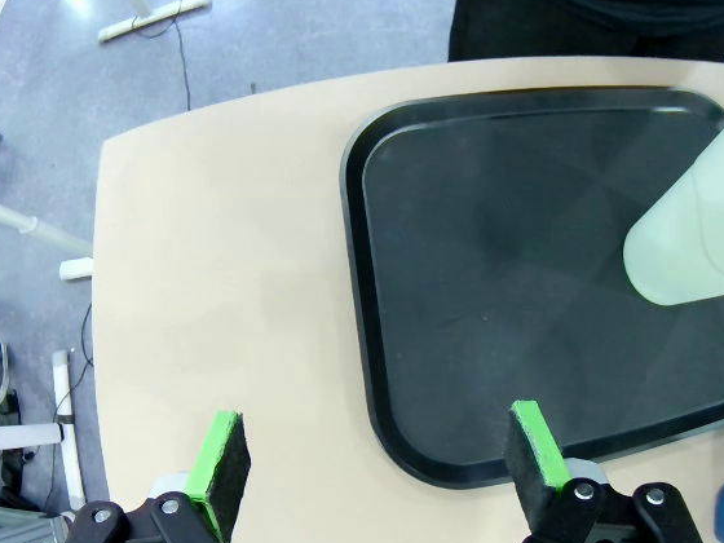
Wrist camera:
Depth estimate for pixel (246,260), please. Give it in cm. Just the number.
32.7

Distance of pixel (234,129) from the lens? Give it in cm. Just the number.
35.2

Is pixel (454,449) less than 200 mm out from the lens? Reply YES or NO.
NO

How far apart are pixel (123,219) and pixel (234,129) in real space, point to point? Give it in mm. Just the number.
116

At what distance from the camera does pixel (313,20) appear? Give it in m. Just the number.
1.410

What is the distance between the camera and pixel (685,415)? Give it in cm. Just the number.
26.3

